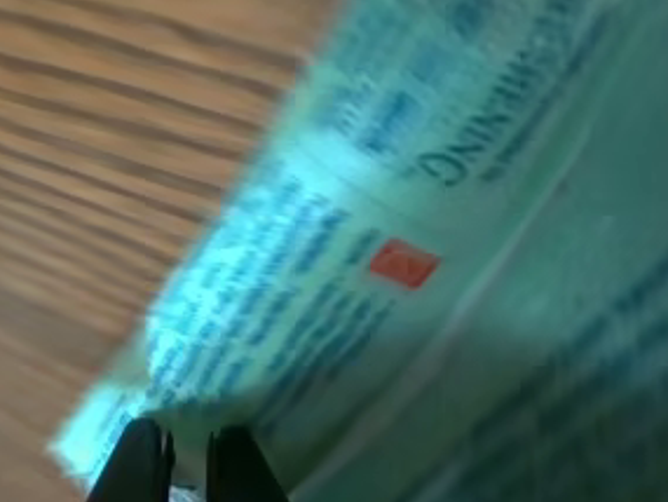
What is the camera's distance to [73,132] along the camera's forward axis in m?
0.12

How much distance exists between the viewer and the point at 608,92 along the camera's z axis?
87 millimetres

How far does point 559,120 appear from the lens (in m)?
0.09

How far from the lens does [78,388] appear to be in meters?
0.14

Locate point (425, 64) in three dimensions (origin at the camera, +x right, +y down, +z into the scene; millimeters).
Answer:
(11, -23, 93)

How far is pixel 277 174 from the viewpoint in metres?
0.10

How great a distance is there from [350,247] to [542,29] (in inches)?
1.40

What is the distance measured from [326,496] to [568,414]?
3.7cm

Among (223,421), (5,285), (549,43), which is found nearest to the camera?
(549,43)

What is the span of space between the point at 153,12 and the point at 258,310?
46 millimetres

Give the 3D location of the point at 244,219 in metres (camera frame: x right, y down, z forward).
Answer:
(-0.013, -0.005, 0.109)

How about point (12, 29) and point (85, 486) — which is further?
point (85, 486)

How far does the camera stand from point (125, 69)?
0.368 feet

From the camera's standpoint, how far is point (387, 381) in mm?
106

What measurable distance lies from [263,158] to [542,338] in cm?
4.2

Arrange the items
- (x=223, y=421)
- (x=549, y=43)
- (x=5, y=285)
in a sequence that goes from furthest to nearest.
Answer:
(x=5, y=285) > (x=223, y=421) > (x=549, y=43)

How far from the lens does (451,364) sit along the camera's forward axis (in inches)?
4.04

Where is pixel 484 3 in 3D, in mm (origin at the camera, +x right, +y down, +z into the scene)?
(17, -29, 89)

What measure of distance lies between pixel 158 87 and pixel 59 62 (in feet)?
0.07

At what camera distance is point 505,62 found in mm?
90

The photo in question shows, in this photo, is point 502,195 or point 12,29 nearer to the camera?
point 502,195

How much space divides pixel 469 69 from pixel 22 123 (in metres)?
0.08

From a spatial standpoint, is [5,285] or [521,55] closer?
[521,55]
